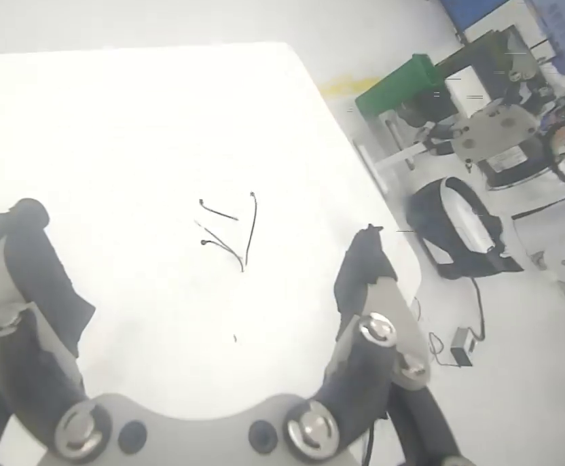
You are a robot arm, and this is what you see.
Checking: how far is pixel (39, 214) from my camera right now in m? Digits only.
0.09

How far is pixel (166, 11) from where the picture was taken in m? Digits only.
1.39

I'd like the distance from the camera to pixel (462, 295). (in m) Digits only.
2.66

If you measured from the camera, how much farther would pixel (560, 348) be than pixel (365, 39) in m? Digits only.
0.51

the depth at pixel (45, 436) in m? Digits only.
0.06

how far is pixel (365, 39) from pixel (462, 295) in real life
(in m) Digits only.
2.48

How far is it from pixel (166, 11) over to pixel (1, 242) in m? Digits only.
1.80

